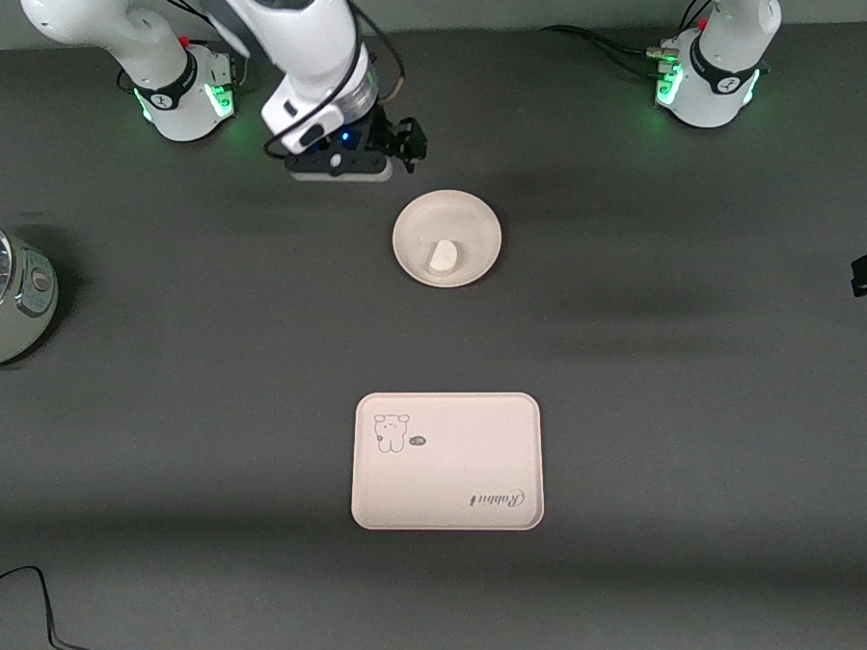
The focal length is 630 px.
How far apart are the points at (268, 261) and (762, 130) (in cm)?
97.8
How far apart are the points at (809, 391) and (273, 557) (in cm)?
90.9
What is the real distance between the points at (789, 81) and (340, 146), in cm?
103.0
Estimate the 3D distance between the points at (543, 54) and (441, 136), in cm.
29.0
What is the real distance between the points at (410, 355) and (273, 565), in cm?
40.0
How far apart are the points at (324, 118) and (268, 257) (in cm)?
54.8
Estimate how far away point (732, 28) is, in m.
1.023
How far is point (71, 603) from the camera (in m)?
0.977
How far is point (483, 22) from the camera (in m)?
1.329
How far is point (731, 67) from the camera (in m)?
1.091
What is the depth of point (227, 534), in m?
0.999
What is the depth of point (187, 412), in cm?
107.2
